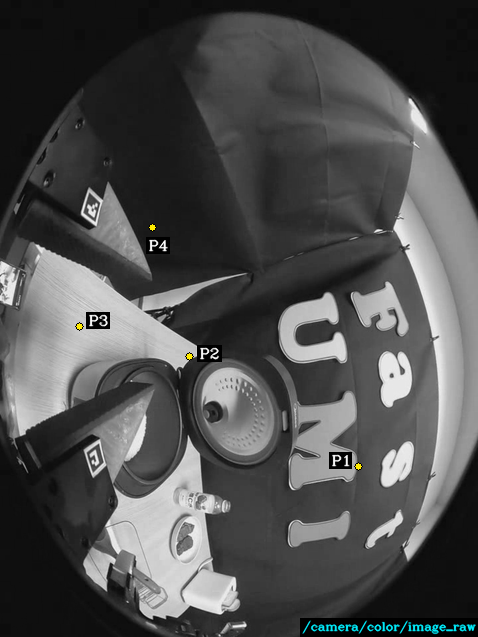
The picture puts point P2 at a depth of 832 millimeters.
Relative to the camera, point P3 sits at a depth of 307 millimeters.
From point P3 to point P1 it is 1054 millimeters.
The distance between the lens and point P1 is 532 millimeters.
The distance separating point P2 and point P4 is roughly 577 millimeters.
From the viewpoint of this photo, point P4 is 776 millimeters away.
